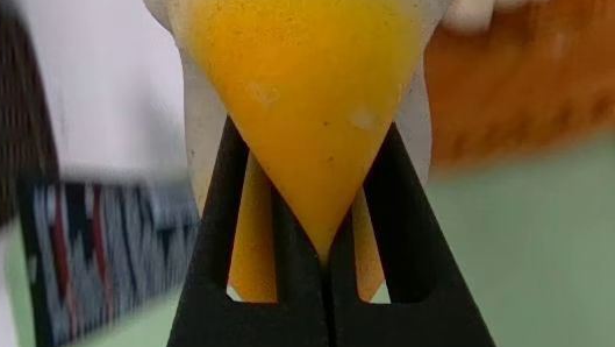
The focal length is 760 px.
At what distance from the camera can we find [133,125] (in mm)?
435

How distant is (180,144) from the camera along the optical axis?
41.7 centimetres

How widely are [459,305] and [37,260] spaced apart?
0.826 ft

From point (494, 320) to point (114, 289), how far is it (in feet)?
0.527

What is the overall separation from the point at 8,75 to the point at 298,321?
41.4 cm

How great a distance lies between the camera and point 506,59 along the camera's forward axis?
0.932 feet

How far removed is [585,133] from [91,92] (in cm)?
31.0

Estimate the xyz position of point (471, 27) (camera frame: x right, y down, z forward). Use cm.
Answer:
(6.3, -5.7, 29.5)

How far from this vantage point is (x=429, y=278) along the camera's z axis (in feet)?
0.274

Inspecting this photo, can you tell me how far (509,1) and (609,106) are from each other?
82 mm

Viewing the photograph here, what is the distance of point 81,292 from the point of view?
0.309 meters

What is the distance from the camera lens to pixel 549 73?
9.95 inches

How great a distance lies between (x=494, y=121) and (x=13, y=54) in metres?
0.327

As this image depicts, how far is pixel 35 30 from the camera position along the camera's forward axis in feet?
1.547

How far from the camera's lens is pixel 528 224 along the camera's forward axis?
32.3 cm

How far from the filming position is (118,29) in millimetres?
435

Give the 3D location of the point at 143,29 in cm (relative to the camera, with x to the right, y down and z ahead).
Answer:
(-9.6, -8.3, 42.5)

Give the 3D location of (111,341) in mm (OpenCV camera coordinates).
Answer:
(-118, 99, 451)
